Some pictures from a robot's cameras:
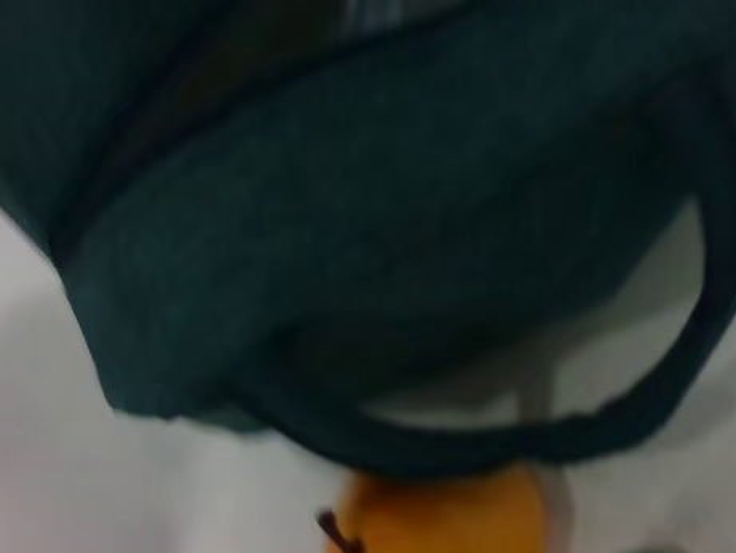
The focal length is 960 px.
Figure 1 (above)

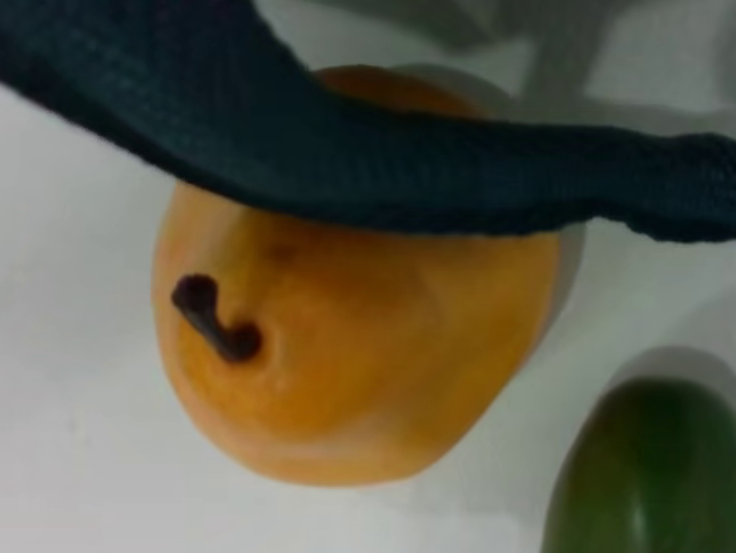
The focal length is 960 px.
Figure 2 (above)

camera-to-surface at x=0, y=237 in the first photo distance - 49.6 cm
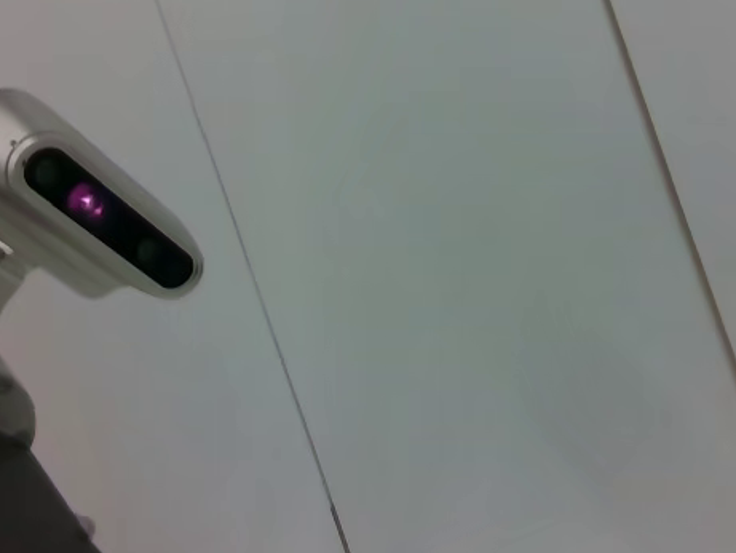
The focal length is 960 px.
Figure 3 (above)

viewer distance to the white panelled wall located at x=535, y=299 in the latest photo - 50.5 cm
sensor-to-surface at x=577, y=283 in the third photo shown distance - 48.3 cm
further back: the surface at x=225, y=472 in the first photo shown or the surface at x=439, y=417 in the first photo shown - the surface at x=225, y=472 in the first photo shown
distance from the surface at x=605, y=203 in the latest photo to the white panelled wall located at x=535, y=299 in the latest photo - 7.0 cm
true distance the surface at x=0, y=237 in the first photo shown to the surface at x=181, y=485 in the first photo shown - 17.1 cm
